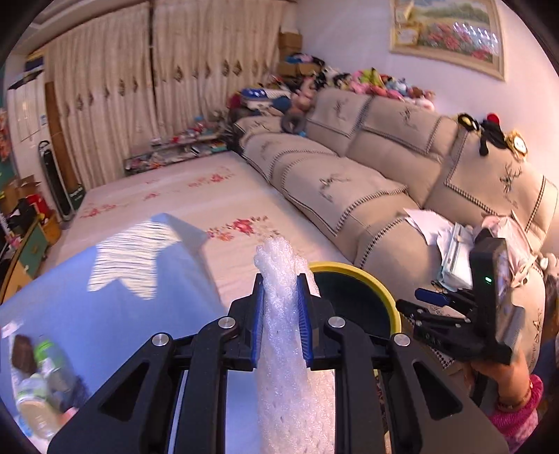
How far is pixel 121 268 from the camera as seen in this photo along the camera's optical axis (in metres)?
0.297

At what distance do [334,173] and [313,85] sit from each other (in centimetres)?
135.7

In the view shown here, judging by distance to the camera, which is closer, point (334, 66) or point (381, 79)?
point (381, 79)

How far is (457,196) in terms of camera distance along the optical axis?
2.758 ft

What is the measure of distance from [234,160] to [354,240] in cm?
155.9

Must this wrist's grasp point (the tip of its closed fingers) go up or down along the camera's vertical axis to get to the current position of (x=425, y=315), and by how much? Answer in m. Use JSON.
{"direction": "down", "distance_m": 0.062}

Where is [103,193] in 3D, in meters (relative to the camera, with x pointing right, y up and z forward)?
(-1.785, 0.379, 1.645)

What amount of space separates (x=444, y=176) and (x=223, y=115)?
243.1cm

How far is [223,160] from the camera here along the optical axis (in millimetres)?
2067

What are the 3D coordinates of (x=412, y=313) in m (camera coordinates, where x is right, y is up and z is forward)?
(0.158, -0.098, 0.203)

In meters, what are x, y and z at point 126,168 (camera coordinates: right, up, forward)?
(-1.687, 0.689, 1.896)

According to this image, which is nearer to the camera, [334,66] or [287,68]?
[334,66]

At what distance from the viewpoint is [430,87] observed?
979 millimetres

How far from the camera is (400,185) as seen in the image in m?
1.131

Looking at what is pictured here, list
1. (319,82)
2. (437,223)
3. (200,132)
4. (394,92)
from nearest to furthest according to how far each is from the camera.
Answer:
(437,223) → (394,92) → (319,82) → (200,132)

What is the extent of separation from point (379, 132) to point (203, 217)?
4.358 ft

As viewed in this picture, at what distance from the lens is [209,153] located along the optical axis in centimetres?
218.3

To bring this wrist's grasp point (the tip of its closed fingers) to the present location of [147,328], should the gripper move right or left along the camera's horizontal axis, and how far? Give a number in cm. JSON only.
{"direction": "left", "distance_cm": 17.9}

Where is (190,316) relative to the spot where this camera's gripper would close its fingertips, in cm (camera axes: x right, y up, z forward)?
(-11.8, -8.3, 12.9)

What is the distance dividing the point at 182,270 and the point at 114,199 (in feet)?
5.938

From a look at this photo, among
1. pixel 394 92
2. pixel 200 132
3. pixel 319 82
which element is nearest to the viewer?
pixel 394 92

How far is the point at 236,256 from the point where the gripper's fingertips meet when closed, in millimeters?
948

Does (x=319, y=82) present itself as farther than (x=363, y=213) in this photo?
Yes

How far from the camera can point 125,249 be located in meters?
0.322

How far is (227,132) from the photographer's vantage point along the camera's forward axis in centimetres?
226.5

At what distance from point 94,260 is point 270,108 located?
206.4 centimetres

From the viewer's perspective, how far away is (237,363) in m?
0.062
